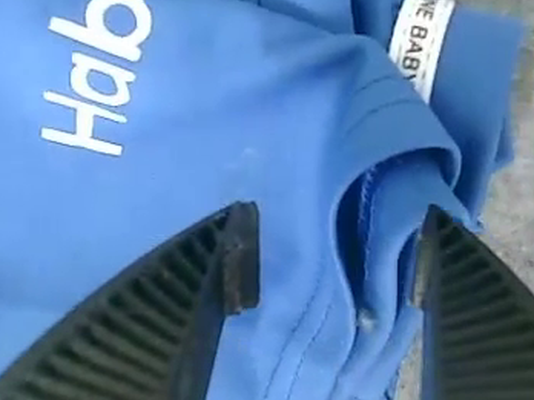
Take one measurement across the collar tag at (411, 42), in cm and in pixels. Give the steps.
Real size ~ 1.2 cm
Opposite edges: (391, 37), (440, 50)
Apparent size = sqrt((440 - 391)**2 + (50 - 37)**2) = 51 px
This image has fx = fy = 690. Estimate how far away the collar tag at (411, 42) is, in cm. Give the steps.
Distance from the camera = focal length * real size / apparent size = 690 * 1.2 / 51 = 16.2 cm
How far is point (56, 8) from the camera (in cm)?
14.6
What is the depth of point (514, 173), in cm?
19.2
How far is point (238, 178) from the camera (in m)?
0.16
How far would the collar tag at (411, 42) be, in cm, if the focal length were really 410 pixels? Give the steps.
Distance from the camera = focal length * real size / apparent size = 410 * 1.2 / 51 = 9.6 cm
